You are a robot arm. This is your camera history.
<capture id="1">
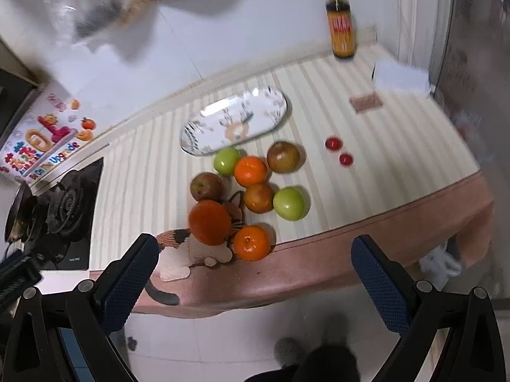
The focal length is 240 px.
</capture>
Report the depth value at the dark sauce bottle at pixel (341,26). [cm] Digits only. 47.7
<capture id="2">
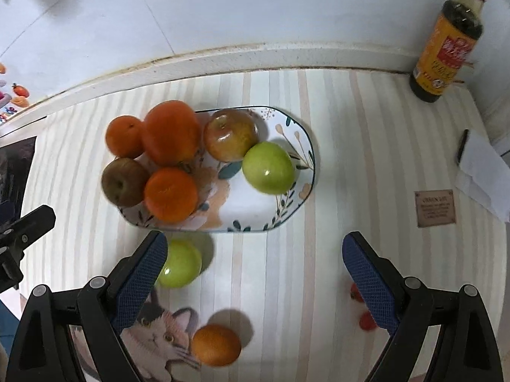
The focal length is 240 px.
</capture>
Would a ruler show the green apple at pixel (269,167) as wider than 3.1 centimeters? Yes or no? Yes
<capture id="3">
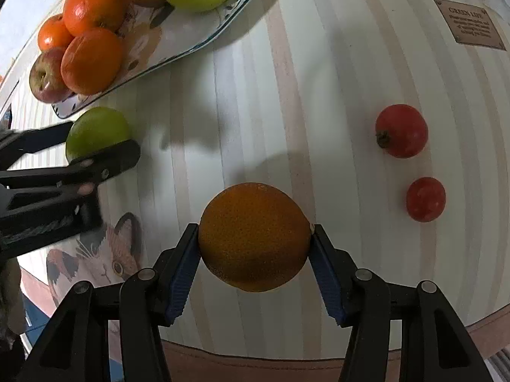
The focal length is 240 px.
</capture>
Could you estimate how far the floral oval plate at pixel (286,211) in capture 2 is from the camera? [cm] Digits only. 25.0
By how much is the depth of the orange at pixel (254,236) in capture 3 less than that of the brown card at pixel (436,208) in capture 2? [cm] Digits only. 15.5
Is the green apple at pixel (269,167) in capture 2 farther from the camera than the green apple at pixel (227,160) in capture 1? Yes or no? No
